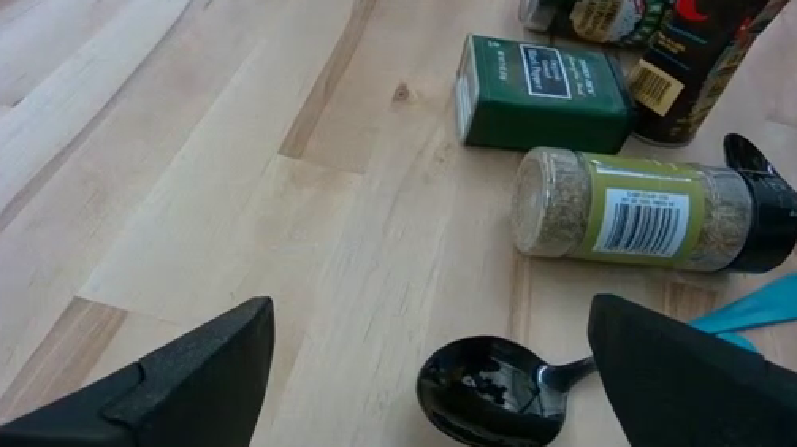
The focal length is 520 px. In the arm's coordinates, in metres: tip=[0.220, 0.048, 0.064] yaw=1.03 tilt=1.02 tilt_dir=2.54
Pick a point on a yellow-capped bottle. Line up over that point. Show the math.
Yellow-capped bottle: at (712, 34)
Spot straight below the gripper: (395, 432)
Gap right in the image ≈ 0.141 m
Gap up in the image ≈ 0.161 m
Image right, in the arm's axes = (cos(yaw), sin(yaw)) = (cos(1.03), sin(1.03)) = (0.515, 0.857)
Image up, in the arm's axes = (-sin(yaw), cos(yaw)) = (-0.857, 0.515)
Move = gap right · image right + gap up · image up = 0.141 · (0.515, 0.857) + 0.161 · (-0.857, 0.515) = (-0.065, 0.204) m
New position = tip + move = (0.220, 0.048) + (-0.065, 0.204) = (0.155, 0.252) m
Length of the move = √((-0.065)² + 0.204²) = 0.214 m
Lined up to begin with (within 0.02 m)? 0.214 ≥ 0.02, so no
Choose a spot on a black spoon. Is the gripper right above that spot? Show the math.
Black spoon: at (490, 393)
Spot straight below the gripper: (395, 432)
Gap right in the image ≈ 0.027 m
Gap up in the image ≈ 0.005 m
Image right, in the arm's axes = (cos(yaw), sin(yaw)) = (cos(1.03), sin(1.03)) = (0.515, 0.857)
Image up, in the arm's axes = (-sin(yaw), cos(yaw)) = (-0.857, 0.515)
Move = gap right · image right + gap up · image up = 0.027 · (0.515, 0.857) + 0.005 · (-0.857, 0.515) = (0.010, 0.026) m
New position = tip + move = (0.220, 0.048) + (0.010, 0.026) = (0.230, 0.074) m
Length of the move = √(0.010² + 0.026²) = 0.028 m
Lined up (within 0.02 m)? 0.028 ≥ 0.02, so no
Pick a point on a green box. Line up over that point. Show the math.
Green box: at (541, 91)
Spot straight below the gripper: (395, 432)
Gap right in the image ≈ 0.069 m
Gap up in the image ≈ 0.151 m
Image right, in the arm's axes = (cos(yaw), sin(yaw)) = (cos(1.03), sin(1.03)) = (0.515, 0.857)
Image up, in the arm's axes = (-sin(yaw), cos(yaw)) = (-0.857, 0.515)
Move = gap right · image right + gap up · image up = 0.069 · (0.515, 0.857) + 0.151 · (-0.857, 0.515) = (-0.094, 0.137) m
New position = tip + move = (0.220, 0.048) + (-0.094, 0.137) = (0.126, 0.185) m
Length of the move = √((-0.094)² + 0.137²) = 0.166 m
Lined up to begin with (within 0.02 m)? 0.166 ≥ 0.02, so no
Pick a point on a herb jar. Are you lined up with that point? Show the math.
Herb jar: at (653, 210)
Spot straight below the gripper: (395, 432)
Gap right in the image ≈ 0.096 m
Gap up in the image ≈ 0.073 m
Image right, in the arm's axes = (cos(yaw), sin(yaw)) = (cos(1.03), sin(1.03)) = (0.515, 0.857)
Image up, in the arm's axes = (-sin(yaw), cos(yaw)) = (-0.857, 0.515)
Move = gap right · image right + gap up · image up = 0.096 · (0.515, 0.857) + 0.073 · (-0.857, 0.515) = (-0.013, 0.120) m
New position = tip + move = (0.220, 0.048) + (-0.013, 0.120) = (0.207, 0.168) m
Length of the move = √((-0.013)² + 0.120²) = 0.121 m
Lined up (within 0.02 m)? 0.121 ≥ 0.02, so no
